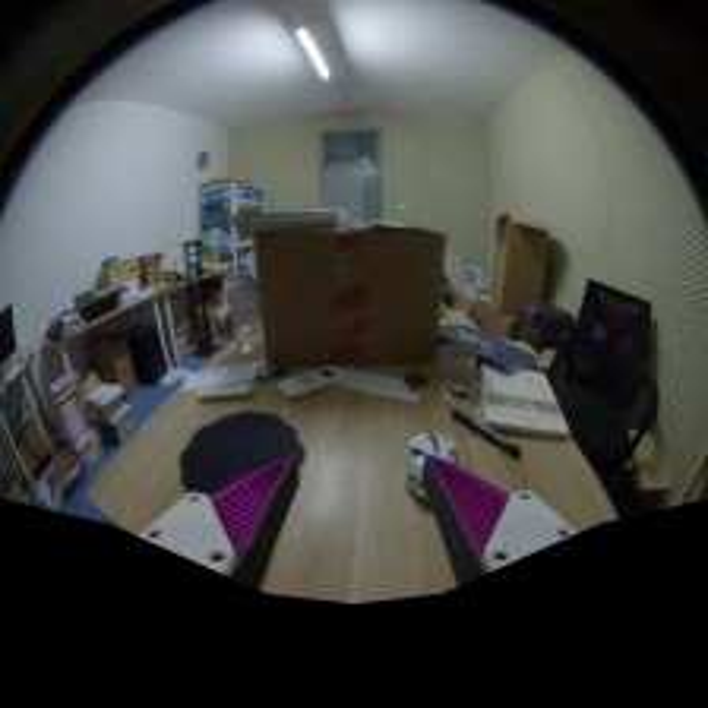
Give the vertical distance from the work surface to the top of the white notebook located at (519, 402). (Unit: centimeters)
1.7 centimetres.

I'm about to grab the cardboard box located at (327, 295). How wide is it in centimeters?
39.4 centimetres.

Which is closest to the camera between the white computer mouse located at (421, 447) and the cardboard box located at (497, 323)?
The white computer mouse.

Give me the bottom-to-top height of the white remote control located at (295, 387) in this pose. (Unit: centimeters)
1.7 centimetres.

